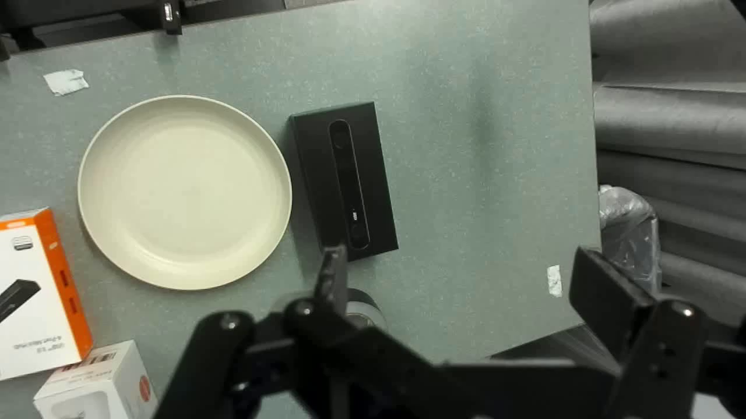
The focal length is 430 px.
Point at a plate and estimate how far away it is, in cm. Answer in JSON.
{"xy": [185, 191], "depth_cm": 56.4}
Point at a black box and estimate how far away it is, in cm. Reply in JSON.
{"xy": [338, 140], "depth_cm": 53.2}
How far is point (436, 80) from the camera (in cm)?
61.9
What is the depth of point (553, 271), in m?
0.748
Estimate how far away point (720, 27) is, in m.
0.841
